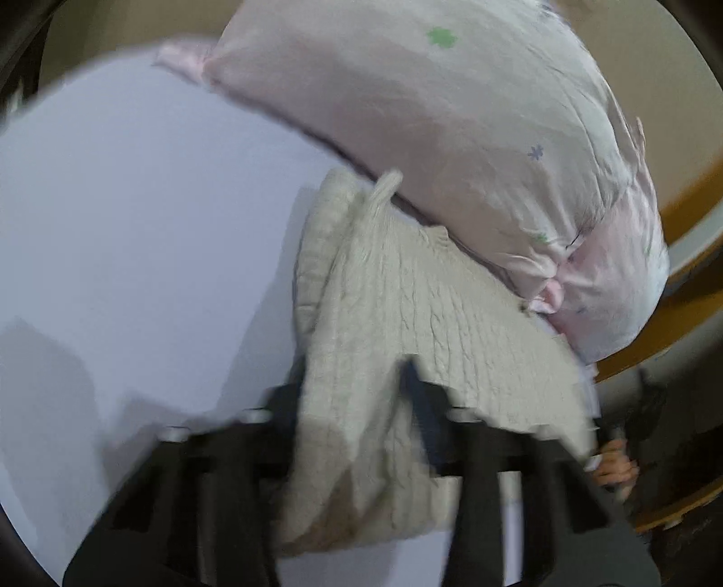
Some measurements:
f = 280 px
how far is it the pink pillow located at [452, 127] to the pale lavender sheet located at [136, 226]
Approx. 224 mm.

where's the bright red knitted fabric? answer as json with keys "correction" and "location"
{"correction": "the knitted fabric is cream, not bright red", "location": "in the middle of the view, in front of the gripper"}

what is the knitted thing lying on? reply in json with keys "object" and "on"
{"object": "knitted thing", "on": "pale sheet"}

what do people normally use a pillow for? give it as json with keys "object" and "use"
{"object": "pillow", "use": "resting your head on while sleeping or lying down"}

